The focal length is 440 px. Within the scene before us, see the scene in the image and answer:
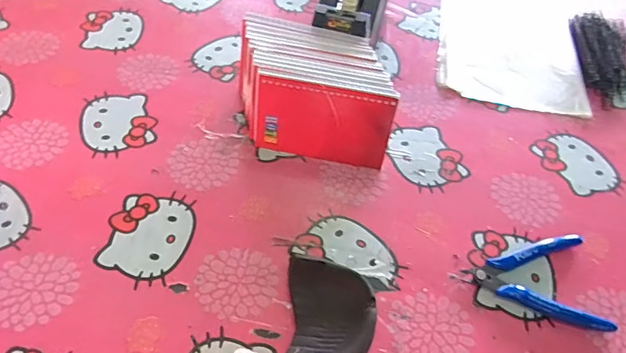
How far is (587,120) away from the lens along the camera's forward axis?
0.509m

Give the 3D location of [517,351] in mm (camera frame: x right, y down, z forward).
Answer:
(161, 138, 350)

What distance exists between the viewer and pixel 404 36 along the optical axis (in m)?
0.585

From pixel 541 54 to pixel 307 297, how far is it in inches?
18.20

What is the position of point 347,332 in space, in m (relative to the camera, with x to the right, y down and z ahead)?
(0.026, 0.116, 0.332)

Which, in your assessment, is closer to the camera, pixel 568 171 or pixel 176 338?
pixel 176 338

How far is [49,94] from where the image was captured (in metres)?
0.479

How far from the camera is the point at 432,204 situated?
430 millimetres

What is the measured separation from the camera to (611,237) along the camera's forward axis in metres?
0.420

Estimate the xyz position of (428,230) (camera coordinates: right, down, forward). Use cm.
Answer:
(10.7, 5.0, 41.2)

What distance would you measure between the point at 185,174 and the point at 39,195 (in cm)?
12.9

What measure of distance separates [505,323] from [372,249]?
12.3 centimetres

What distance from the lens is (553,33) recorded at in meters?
0.610

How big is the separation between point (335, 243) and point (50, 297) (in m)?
0.235

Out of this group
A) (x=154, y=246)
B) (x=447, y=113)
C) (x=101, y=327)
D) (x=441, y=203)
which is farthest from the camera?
(x=447, y=113)

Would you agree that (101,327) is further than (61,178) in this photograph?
No

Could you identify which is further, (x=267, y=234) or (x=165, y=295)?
(x=267, y=234)

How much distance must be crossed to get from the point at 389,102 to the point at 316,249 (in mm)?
149

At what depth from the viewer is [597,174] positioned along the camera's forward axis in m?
0.466

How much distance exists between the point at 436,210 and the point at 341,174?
9.8 cm

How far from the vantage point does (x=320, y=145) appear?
44.6 centimetres

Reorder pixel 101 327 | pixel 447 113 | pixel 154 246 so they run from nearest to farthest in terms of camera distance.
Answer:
1. pixel 101 327
2. pixel 154 246
3. pixel 447 113

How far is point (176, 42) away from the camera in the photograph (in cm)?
54.3
